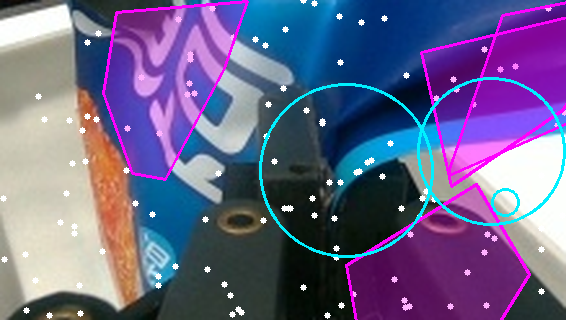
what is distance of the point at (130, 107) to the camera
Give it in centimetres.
15.7 cm

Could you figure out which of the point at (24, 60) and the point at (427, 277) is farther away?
The point at (24, 60)

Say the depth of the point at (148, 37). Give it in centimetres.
13.9 cm

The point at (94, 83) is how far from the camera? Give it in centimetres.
16.4 cm

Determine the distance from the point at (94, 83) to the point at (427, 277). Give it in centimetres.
12.7 cm

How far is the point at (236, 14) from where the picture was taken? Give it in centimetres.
11.3 cm

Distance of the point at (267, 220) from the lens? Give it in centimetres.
7.2 cm

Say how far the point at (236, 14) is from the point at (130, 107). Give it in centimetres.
5.8 cm

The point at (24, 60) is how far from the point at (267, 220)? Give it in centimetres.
26.4 cm

